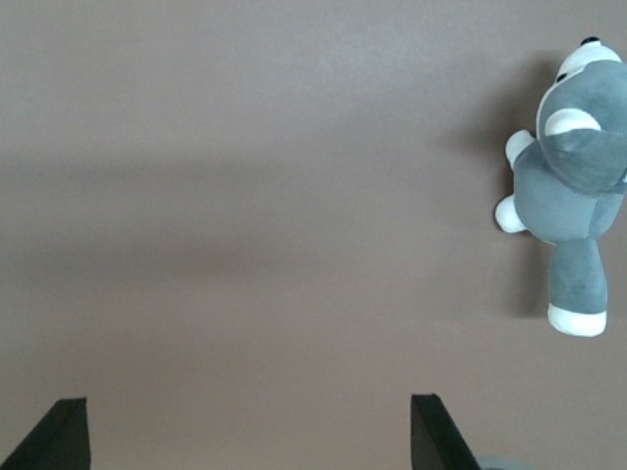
**Question:** Looking at the image, is the grey husky plush located at (x=612, y=123) situated on the gripper's left or right?
**Answer:** right

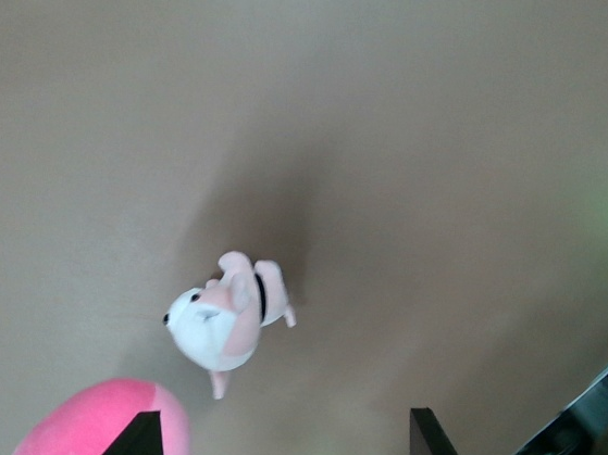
**Question:** Looking at the image, is the pink toy located at (x=215, y=323) situated on the gripper's left or right?
**Answer:** left

